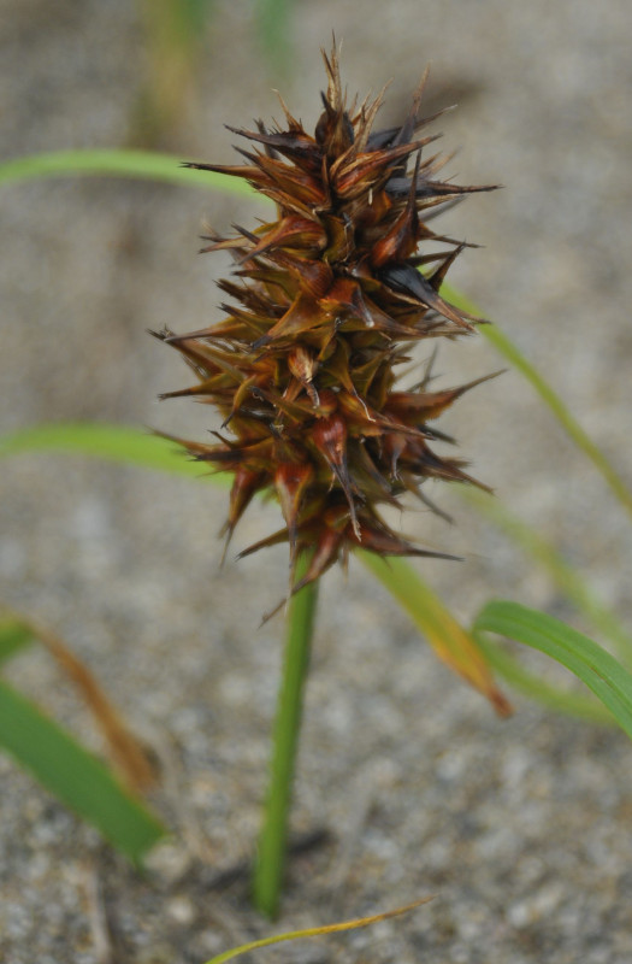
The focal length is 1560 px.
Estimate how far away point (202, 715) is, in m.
0.220
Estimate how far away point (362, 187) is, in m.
0.131
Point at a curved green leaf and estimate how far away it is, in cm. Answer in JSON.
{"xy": [542, 687], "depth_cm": 18.8}
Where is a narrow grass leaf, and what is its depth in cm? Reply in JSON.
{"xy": [437, 624], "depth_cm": 17.1}
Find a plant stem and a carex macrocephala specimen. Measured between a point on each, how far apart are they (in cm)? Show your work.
Plant stem: pixel (285, 748), depth ≈ 16.6 cm
Carex macrocephala specimen: pixel (332, 328), depth ≈ 13.4 cm
Difference in the image plane ≈ 4.2 cm
Depth difference = 16.6 - 13.4 = 3.2 cm
Straight-line distance = √(difference in the image plane² + depth difference²) = √(4.2² + 3.2²) = 5.3 cm
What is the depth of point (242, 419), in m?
0.141
